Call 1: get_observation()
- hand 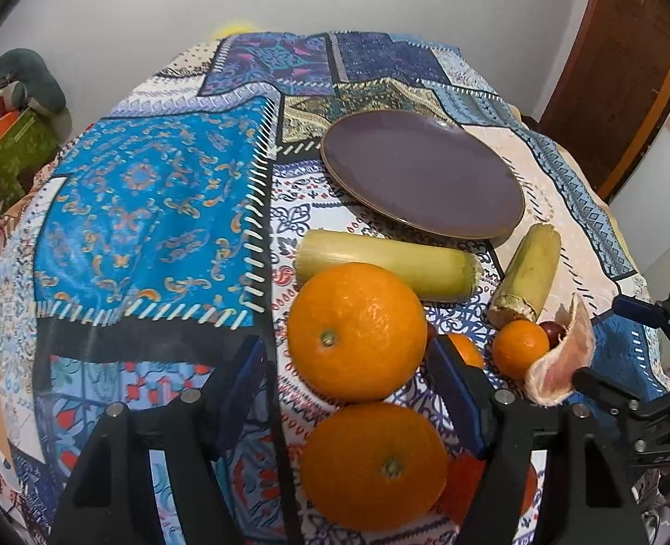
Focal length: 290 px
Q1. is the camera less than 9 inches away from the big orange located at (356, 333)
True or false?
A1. true

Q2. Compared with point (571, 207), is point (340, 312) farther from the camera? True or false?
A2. false

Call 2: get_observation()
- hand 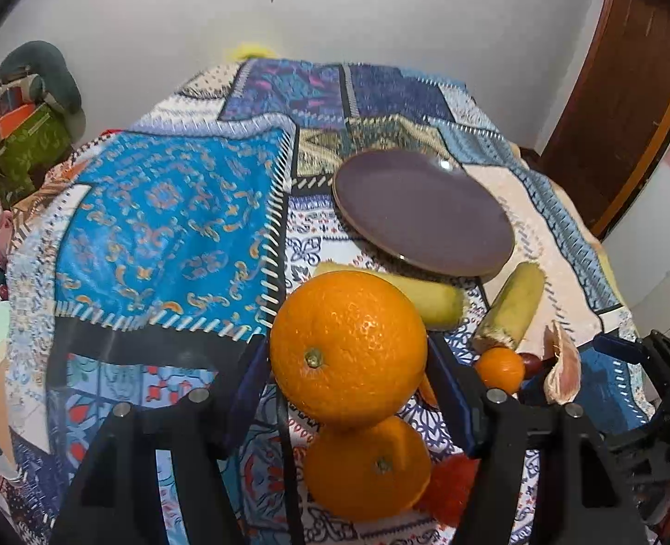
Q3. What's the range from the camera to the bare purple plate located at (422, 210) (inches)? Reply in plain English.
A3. 10.8 inches from the camera.

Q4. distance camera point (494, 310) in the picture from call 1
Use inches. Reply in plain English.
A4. Around 6.1 inches.

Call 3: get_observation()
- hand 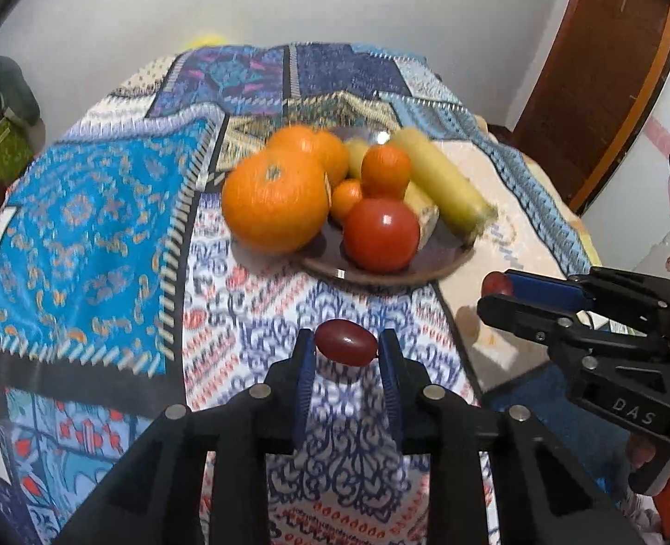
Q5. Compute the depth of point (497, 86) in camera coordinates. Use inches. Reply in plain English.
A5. It's 55.2 inches away.

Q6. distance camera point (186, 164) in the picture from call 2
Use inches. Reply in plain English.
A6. The camera is 10.1 inches from point (186, 164) in the picture from call 2.

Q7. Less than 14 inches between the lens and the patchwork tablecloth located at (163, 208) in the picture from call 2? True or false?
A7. true

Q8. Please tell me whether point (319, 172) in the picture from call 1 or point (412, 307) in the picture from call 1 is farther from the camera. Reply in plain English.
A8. Probably point (319, 172) in the picture from call 1.

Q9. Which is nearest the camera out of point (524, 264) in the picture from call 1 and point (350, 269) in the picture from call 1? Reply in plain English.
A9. Point (350, 269) in the picture from call 1 is nearer the lens.

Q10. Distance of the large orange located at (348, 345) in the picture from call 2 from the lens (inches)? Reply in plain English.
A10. About 3.5 inches.

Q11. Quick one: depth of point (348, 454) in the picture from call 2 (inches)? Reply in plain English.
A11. 4.3 inches.

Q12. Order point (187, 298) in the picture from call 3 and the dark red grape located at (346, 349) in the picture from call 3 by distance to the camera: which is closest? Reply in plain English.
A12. The dark red grape located at (346, 349) in the picture from call 3 is closer.

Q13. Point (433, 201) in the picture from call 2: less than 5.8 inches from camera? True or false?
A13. false

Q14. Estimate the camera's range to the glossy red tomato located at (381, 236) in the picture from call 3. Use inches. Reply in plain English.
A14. Close to 6.3 inches.

